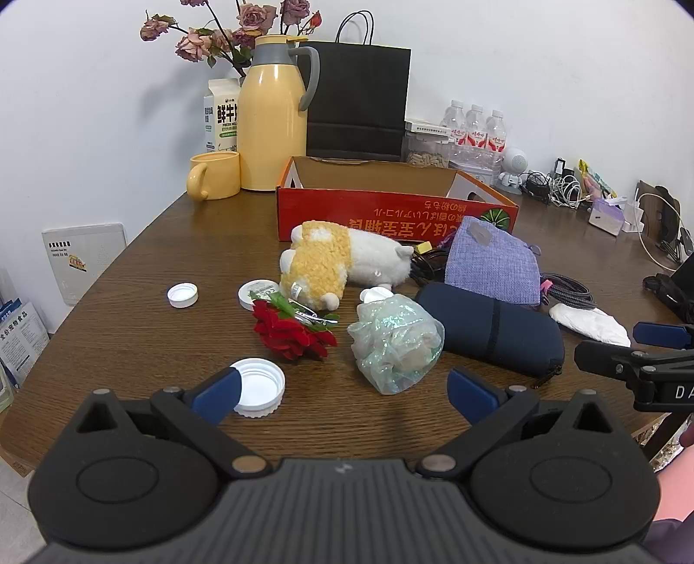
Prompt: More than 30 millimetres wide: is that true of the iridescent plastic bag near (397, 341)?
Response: yes

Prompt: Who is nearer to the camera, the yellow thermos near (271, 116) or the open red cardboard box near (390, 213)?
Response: open red cardboard box

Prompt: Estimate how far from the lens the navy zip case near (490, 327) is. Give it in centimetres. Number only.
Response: 23.9

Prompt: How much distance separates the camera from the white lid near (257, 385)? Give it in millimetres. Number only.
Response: 195

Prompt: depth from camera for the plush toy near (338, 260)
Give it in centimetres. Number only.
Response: 27.9

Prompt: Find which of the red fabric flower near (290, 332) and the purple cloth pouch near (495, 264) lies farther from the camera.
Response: purple cloth pouch

